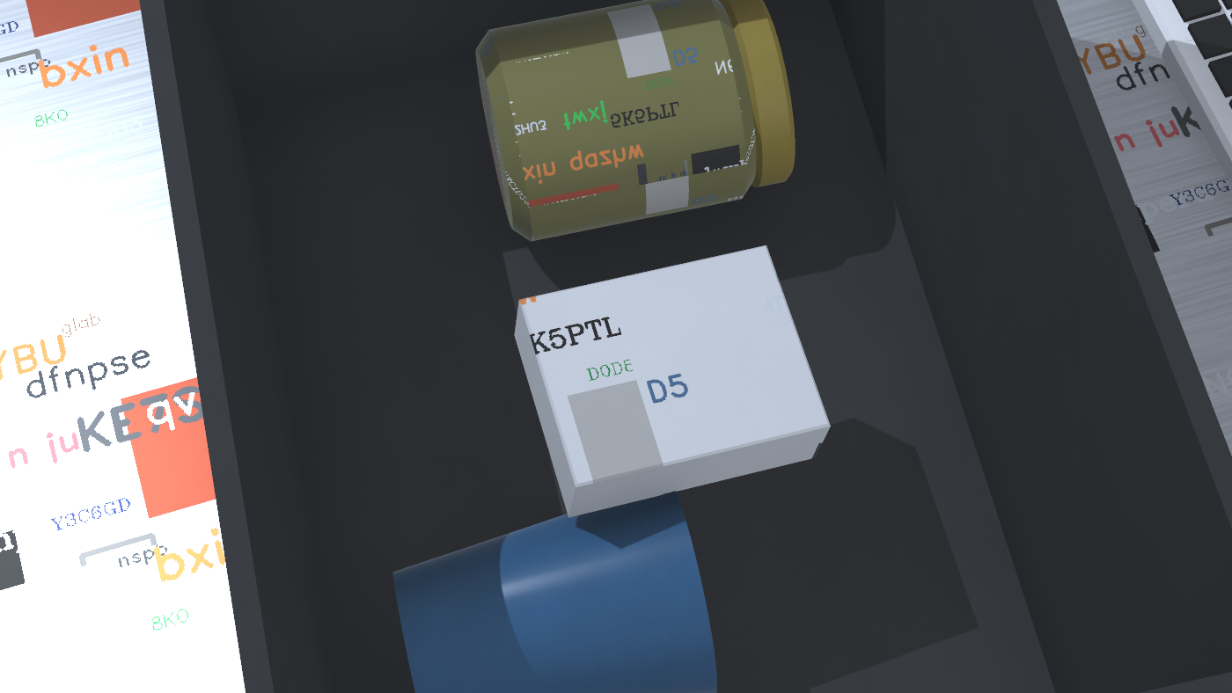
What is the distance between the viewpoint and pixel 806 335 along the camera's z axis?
81.9 cm

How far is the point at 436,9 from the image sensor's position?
2.748ft

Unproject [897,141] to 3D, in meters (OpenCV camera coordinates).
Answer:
(0.107, -0.078, 0.821)

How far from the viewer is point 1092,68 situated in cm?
87.5

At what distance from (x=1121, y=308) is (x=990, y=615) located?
199mm

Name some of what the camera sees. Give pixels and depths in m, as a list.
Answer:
- cup (564, 609): 0.700 m

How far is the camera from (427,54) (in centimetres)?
86.3

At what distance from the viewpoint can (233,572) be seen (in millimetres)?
548

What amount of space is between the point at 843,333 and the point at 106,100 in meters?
0.313

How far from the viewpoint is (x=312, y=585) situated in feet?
2.437

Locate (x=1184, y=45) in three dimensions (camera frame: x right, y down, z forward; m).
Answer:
(0.228, -0.121, 0.863)

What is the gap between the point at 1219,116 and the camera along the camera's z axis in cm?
84.8

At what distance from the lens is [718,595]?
77.3 cm

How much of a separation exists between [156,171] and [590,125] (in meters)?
0.193

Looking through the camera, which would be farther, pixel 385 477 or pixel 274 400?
pixel 385 477

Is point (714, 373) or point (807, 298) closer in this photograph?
point (714, 373)

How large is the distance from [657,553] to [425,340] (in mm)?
161
